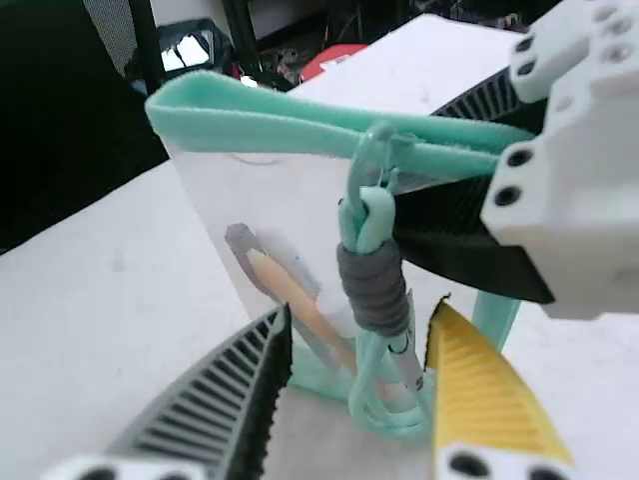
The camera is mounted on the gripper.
farther from camera: the spot at (207,280) than the spot at (89,47)?
no
How far is the spot at (195,459) away from the spot at (179,356)? I need it in centimeters. Just the number.
27.1
Tell me the distance from the camera to the spot at (179,356). I need it in centimeters. Just the number.
33.0
Work out how far the spot at (446,95) is from the spot at (282,380). I need it in centimeters. Just the number.
48.0
Distance between the spot at (408,248) and the spot at (207,280) please
I need it in centimeters. Just the number.
27.5
